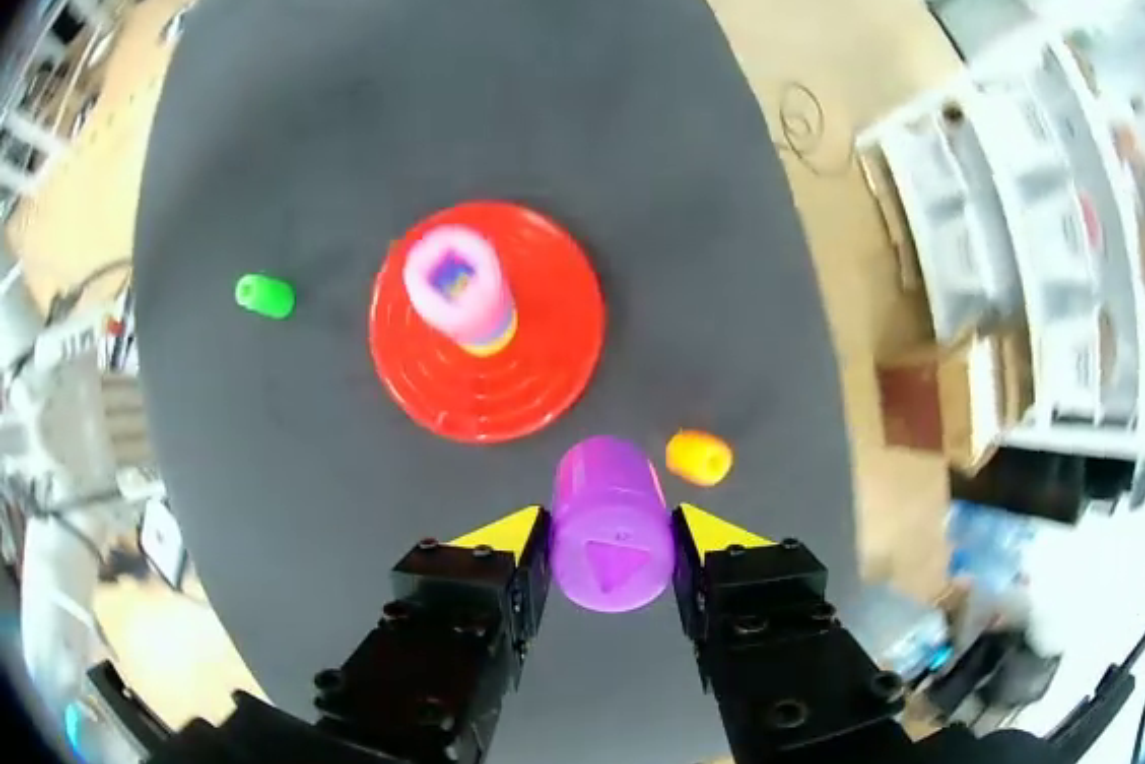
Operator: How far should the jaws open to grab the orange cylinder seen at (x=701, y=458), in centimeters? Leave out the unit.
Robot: 4
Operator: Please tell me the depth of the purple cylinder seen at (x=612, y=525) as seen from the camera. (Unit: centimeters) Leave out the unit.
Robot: 9
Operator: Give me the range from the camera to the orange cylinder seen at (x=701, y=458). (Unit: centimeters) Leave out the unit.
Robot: 29
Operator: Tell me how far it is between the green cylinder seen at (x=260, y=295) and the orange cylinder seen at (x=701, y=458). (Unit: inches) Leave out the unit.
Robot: 13
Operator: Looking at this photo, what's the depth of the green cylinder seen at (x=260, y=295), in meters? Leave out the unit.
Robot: 0.22
